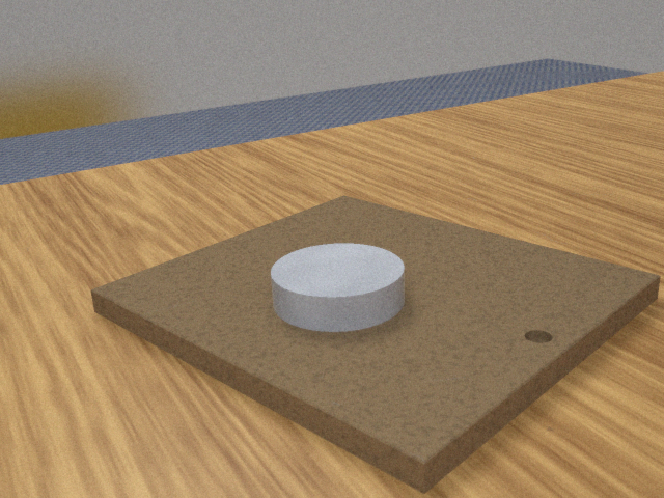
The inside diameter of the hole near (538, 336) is 9 millimeters.
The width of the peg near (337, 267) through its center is 52 millimeters.
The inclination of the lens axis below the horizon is 22°.
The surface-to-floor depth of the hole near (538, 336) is 4 millimeters.
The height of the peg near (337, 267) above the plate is 14 millimeters.
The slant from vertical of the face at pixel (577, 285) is 90°.
